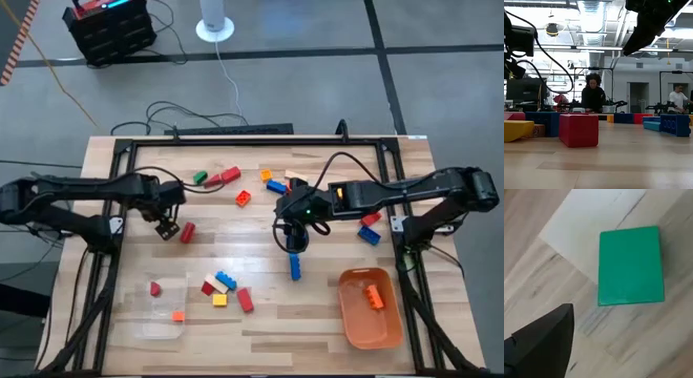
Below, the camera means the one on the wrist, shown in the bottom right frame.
<question>What gripper opening do I need for the plain green block seen at (630, 265)?</question>
<answer>3.0 centimeters</answer>
